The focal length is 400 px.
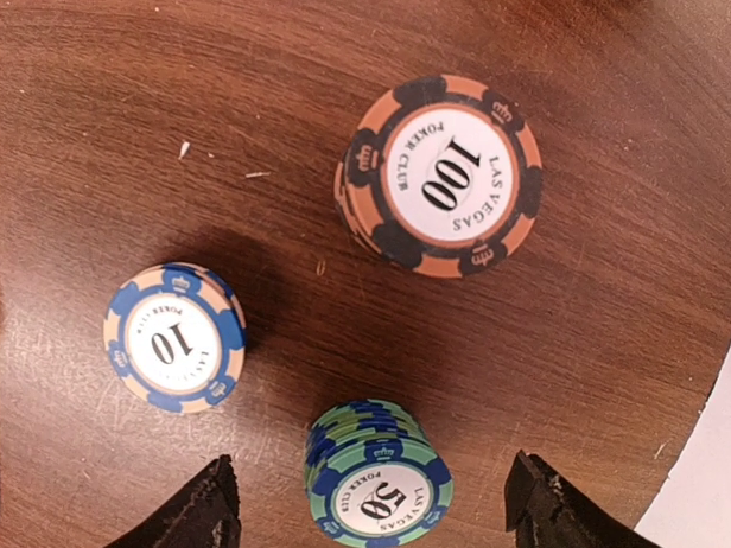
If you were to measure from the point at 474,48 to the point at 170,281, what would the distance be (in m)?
0.111

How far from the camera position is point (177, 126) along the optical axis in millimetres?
103

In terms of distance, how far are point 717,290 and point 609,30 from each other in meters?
0.123

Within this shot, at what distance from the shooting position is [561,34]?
111mm

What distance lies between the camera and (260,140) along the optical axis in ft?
0.351

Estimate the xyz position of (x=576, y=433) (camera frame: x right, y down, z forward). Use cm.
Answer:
(8.2, 6.3, 13.4)

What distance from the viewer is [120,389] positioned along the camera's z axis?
0.113 m

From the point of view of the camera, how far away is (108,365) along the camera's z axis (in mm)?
111

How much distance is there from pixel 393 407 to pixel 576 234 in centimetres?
8.2

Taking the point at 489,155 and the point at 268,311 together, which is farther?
the point at 268,311

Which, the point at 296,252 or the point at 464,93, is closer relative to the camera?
the point at 464,93

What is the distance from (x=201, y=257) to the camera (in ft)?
0.361

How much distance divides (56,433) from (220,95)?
0.134m

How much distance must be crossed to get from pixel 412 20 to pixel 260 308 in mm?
99

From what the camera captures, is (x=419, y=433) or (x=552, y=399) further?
(x=552, y=399)

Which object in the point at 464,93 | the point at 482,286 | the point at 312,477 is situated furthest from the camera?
the point at 482,286

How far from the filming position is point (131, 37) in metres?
0.096

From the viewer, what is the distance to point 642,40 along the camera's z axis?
11.4 centimetres

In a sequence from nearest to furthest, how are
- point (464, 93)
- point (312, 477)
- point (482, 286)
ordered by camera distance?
point (464, 93) < point (312, 477) < point (482, 286)

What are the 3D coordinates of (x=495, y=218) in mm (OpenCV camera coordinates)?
(25, -11, 76)

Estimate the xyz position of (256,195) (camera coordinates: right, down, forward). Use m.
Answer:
(-0.031, -0.022, 0.109)

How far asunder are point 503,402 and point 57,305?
15.4 centimetres

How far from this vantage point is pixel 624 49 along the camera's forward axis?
0.373ft
